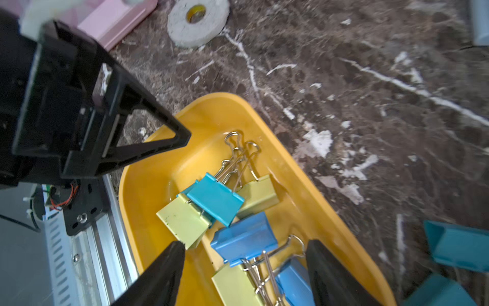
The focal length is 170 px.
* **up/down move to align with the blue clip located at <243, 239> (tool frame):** down by 0.043 metres
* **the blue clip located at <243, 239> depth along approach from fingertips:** 0.042 metres
